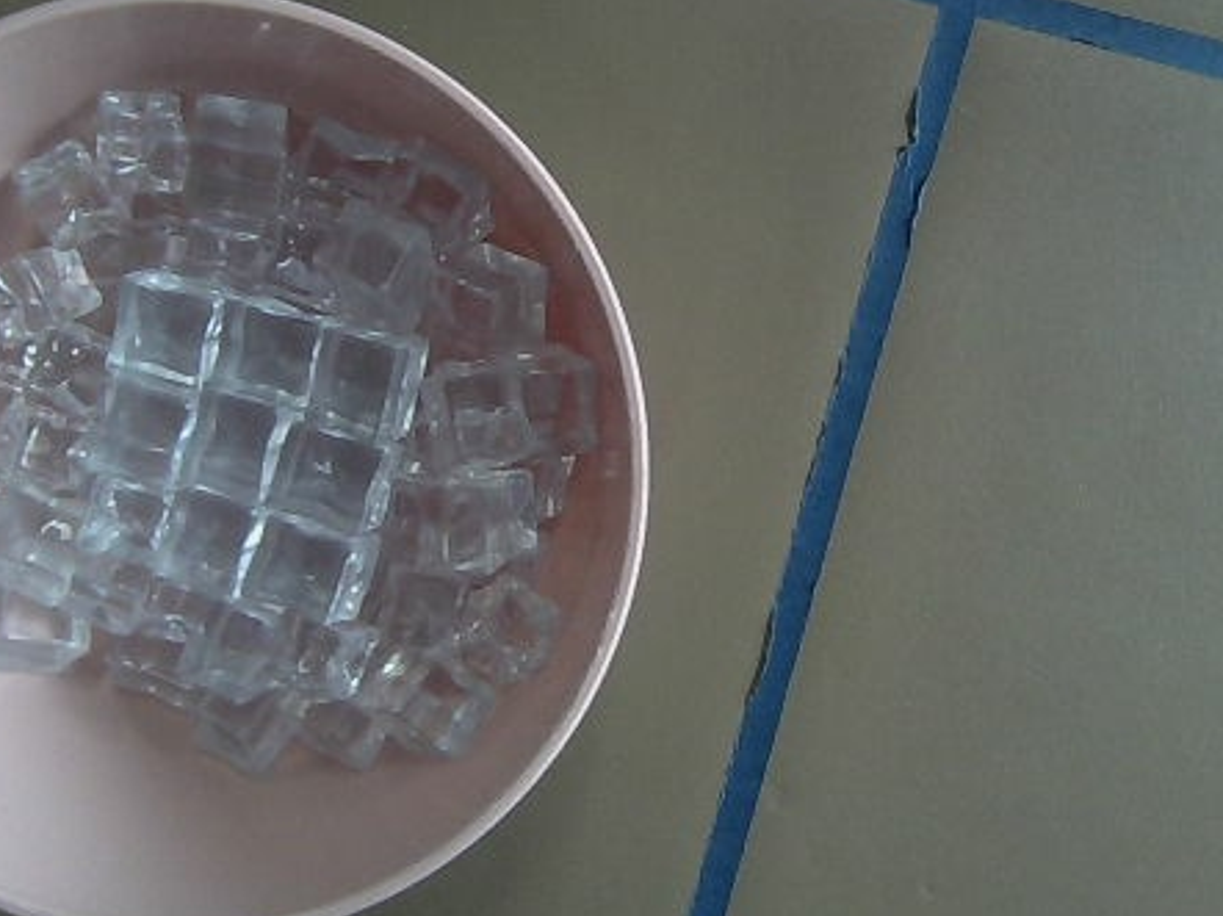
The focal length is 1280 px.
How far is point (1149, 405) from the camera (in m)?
0.35
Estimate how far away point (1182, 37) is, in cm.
35.0
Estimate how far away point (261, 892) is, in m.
0.29
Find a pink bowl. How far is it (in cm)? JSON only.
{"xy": [53, 795], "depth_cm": 30.6}
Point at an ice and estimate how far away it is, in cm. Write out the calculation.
Position in the image: (23, 637)
Opposite edges: (25, 671), (40, 603)
Size in the image = sqrt((40 - 25)^2 + (671 - 603)^2) = 70 px
Real size: about 1.8 cm
Distance from the camera = focal length * real size / size in the image = 1280 * 1.8 / 70 = 32.9 cm
